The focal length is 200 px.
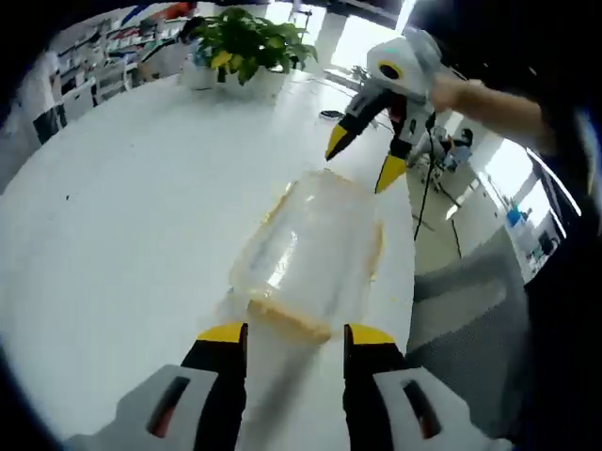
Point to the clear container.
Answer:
(310, 254)

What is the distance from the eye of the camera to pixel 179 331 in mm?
151

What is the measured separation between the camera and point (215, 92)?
522 mm

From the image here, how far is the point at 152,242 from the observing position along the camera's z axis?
0.627 ft

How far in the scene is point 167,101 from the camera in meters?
0.425

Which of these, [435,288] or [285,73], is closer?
[435,288]

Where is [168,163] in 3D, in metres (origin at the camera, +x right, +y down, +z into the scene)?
(-0.219, -0.116, 0.271)

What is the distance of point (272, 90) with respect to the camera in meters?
0.493

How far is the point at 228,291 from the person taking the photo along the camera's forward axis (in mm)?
193

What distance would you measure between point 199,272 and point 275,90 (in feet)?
1.862

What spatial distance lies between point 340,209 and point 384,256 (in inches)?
5.80

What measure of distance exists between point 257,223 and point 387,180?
0.168 m

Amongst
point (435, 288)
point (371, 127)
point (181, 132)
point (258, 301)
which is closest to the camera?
point (258, 301)

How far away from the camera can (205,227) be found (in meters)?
0.227

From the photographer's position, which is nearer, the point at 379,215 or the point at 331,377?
the point at 331,377

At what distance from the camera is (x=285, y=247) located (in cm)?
15.4

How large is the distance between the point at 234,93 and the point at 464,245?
2.822 m

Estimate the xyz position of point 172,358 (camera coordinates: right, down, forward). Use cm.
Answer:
(-11.9, 11.9, 13.2)
